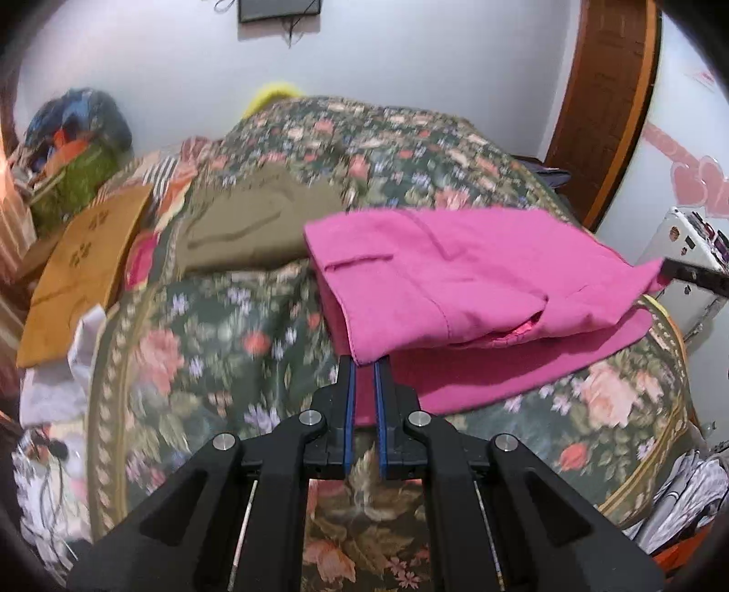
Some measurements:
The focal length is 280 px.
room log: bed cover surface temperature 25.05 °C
**The floral bedspread at (219, 337) and the olive garment at (255, 228): distance? Roughly is fine.**
6 inches

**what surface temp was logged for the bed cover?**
The bed cover's logged surface temperature is 25.05 °C.

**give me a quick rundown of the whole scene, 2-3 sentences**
A pink piece of fabric is partly folded over on a bed with a floral cover, with a dark gripper reaching in from the bottom and the tip of another dark tool at the right edge by the fabric's corner. A folded olive cloth lies behind it, and a wooden board and a pile of fabrics and bags are on the left. A brown door and a wall with pink heart decorations are at the right.

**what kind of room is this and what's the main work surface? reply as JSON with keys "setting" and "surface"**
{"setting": "bedroom", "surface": "bed with a dark green floral cover"}

**How far is the olive garment at (255, 228) from where the picture was taken? Roughly is fine.**
12 inches

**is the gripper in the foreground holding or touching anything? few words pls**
Possibly touching the pink cloth's near edge

